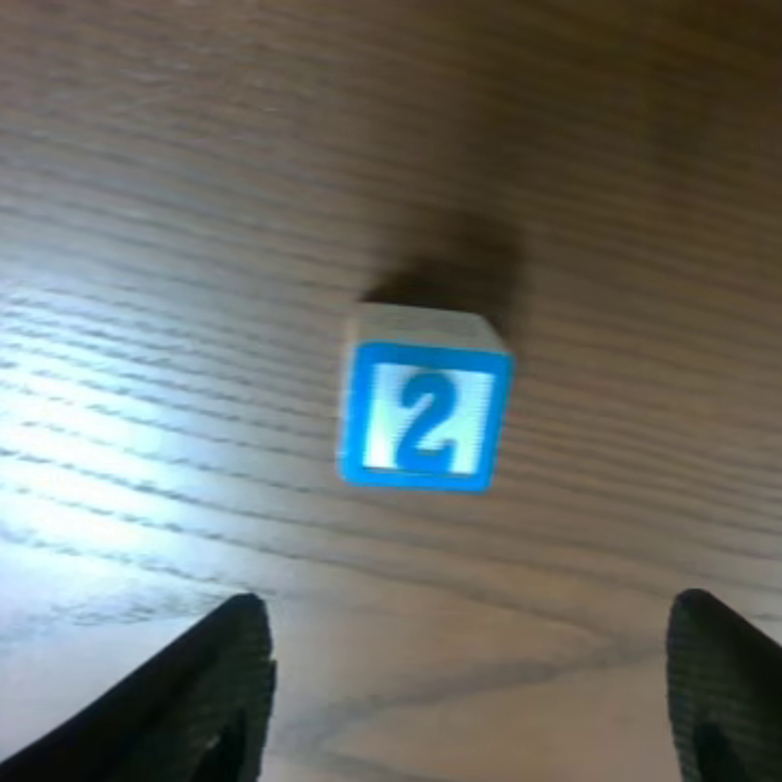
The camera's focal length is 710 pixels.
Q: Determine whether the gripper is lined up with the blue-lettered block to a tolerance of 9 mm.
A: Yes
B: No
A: B
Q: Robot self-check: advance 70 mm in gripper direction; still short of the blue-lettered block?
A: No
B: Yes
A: A
